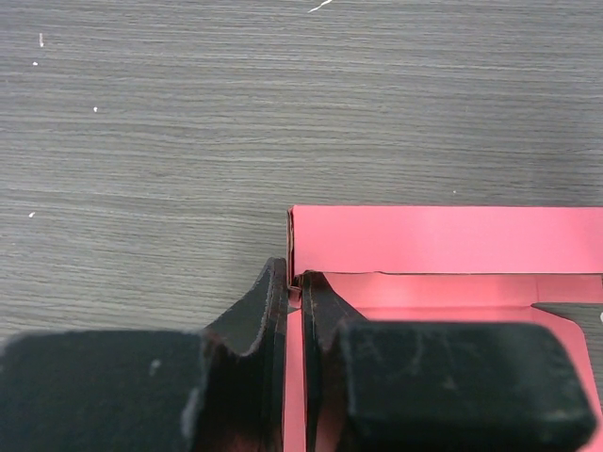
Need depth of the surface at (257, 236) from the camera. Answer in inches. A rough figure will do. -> 8 in
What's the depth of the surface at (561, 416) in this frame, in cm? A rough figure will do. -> 3 cm
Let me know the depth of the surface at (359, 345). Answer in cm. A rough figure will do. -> 3 cm
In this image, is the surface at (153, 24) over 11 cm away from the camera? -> yes
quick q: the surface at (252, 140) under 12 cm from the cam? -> no
